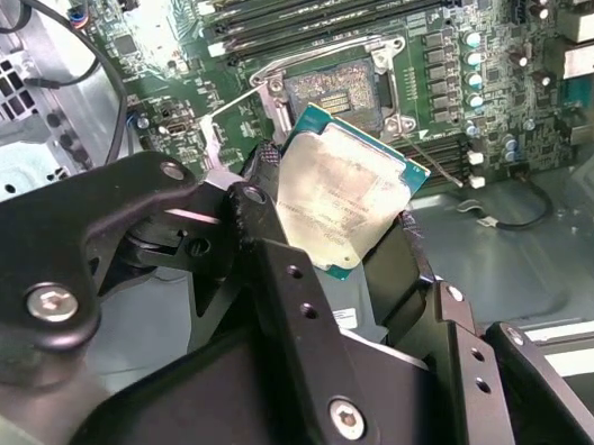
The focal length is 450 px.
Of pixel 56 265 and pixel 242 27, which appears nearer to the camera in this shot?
pixel 56 265

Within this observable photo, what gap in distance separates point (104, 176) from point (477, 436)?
3.25 inches

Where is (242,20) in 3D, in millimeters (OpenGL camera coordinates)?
(-33, 123, -273)

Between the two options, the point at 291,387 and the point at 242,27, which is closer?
the point at 291,387

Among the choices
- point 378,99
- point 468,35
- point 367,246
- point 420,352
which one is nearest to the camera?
point 420,352

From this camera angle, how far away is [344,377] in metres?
0.07

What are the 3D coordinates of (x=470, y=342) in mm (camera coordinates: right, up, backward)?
(38, -26, -97)

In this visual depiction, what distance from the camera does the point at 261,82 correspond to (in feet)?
0.97

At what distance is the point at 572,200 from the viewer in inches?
11.11

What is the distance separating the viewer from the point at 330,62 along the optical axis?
11.34 inches

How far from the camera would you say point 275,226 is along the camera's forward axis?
4.14 inches

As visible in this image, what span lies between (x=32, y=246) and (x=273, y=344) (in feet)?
0.13

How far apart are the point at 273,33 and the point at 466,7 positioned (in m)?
0.12

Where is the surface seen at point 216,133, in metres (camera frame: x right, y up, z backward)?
(-0.057, 0.064, -0.321)

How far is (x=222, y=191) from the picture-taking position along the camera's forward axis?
4.68 inches

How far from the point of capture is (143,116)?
12.41 inches

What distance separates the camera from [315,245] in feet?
0.51

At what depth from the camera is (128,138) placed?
1.104 feet

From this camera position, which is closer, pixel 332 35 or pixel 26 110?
pixel 332 35

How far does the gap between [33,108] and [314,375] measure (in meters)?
0.33

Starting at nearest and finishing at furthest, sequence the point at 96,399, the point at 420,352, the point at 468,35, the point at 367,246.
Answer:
the point at 96,399 → the point at 420,352 → the point at 367,246 → the point at 468,35

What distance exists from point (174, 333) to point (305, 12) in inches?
8.68

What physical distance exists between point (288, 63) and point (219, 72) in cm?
4.6
